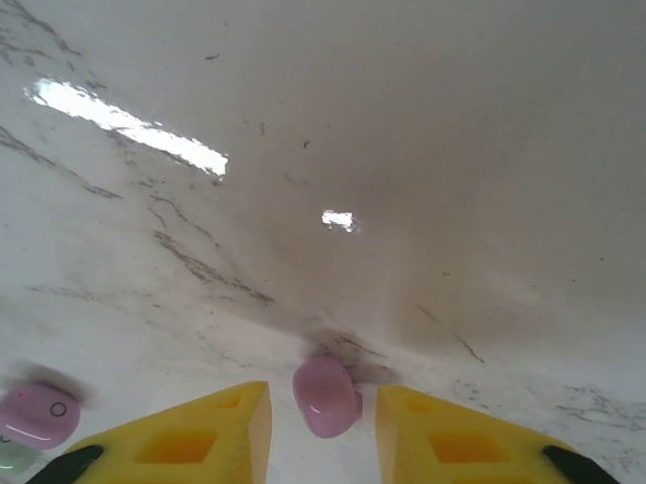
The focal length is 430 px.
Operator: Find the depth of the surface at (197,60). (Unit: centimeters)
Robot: Depth: 6.9 centimeters.
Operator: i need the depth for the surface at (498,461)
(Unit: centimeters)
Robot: About 6.4 centimeters from the camera.
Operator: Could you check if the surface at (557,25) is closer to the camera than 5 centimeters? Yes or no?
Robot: no
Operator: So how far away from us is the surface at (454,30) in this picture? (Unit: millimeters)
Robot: It's 63 millimeters away.
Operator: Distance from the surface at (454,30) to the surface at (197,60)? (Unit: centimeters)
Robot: It comes to 4.0 centimeters.
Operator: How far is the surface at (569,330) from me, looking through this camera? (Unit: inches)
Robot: Roughly 3.8 inches from the viewpoint.
